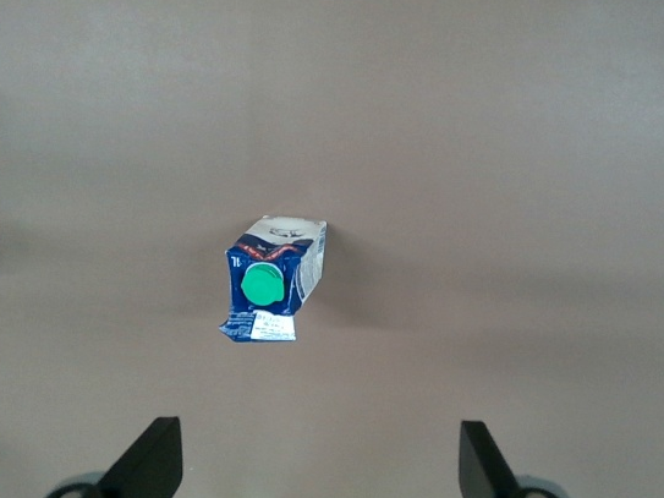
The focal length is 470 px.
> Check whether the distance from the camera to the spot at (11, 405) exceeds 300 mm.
Yes.
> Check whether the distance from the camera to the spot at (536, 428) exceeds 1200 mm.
No.
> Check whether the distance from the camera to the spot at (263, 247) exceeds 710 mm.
No.
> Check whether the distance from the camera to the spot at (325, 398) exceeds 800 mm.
No.
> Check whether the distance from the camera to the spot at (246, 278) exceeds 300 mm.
Yes.
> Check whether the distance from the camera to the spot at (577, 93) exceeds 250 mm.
Yes.
